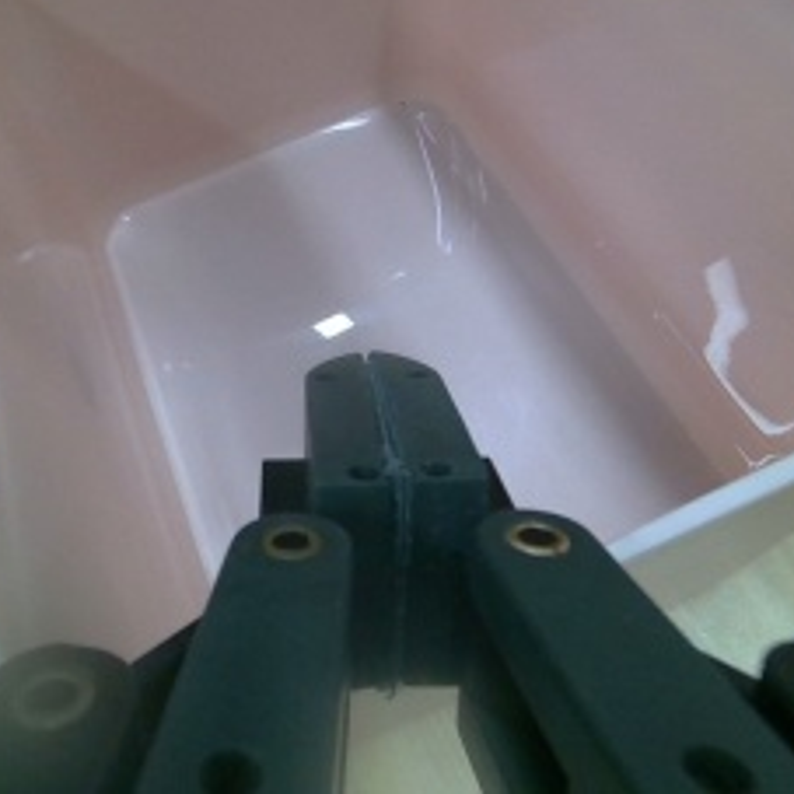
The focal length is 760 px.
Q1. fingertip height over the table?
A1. Approximately 117 mm.

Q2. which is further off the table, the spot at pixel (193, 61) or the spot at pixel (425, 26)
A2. The spot at pixel (193, 61).

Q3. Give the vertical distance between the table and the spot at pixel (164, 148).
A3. Approximately 25 mm.

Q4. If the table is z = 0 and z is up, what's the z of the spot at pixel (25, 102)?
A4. Approximately 72 mm.

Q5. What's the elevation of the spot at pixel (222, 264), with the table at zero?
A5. Approximately 0 mm.

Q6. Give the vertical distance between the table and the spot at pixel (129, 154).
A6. Approximately 29 mm.

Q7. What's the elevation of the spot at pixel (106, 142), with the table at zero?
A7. Approximately 38 mm.

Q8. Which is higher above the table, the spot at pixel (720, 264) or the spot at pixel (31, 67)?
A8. The spot at pixel (31, 67).

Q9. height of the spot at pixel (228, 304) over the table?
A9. Approximately 0 mm.

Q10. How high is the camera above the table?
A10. Approximately 218 mm.

